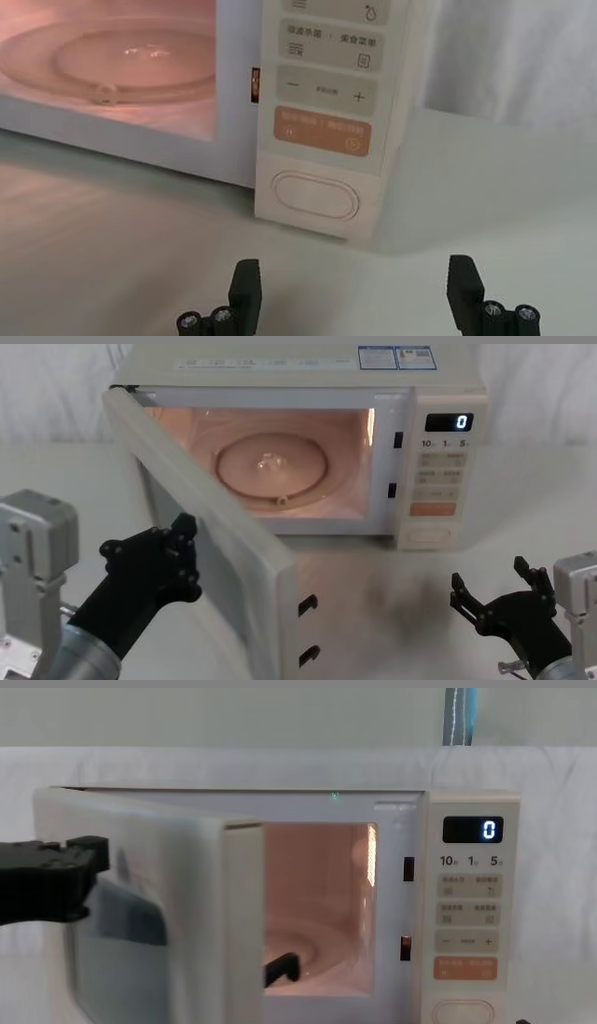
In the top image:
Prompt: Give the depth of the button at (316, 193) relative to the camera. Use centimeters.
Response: around 30.2 centimeters

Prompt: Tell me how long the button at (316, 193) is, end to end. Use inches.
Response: around 2.3 inches

